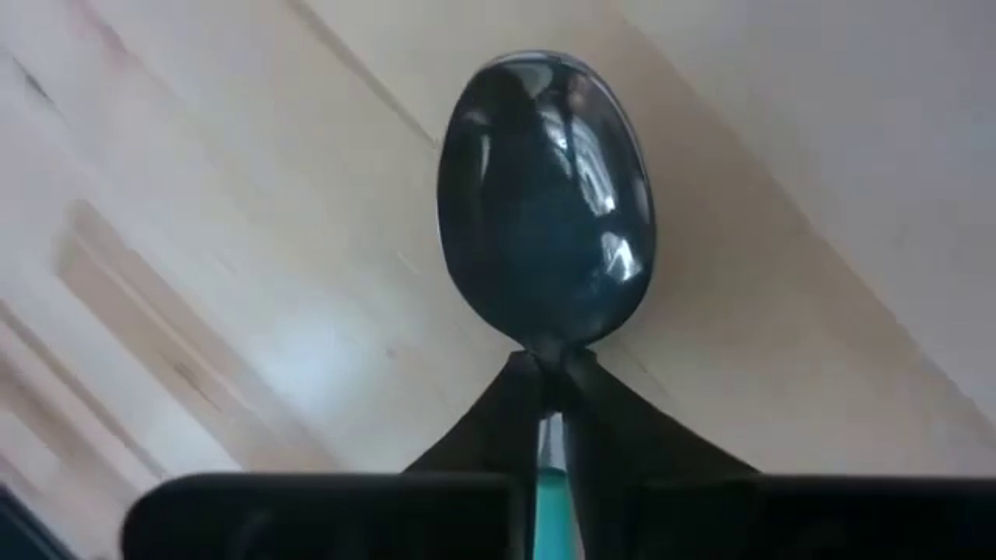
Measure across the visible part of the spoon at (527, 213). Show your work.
Physical size ≈ 4.2 cm
Edge pixels: (439, 228), (649, 193)
Size in the image = sqrt((649 - 439)^2 + (228 - 193)^2) = 213 px
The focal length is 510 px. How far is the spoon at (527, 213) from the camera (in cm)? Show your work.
Distance = focal length * physical size / size in the image = 510 * 4.2 / 213 = 10.1 cm
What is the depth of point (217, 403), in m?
0.162
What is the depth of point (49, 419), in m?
0.200
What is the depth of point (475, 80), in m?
0.094
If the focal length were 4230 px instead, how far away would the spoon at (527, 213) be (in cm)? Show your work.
Distance = focal length * physical size / size in the image = 4230 * 4.2 / 213 = 83.4 cm
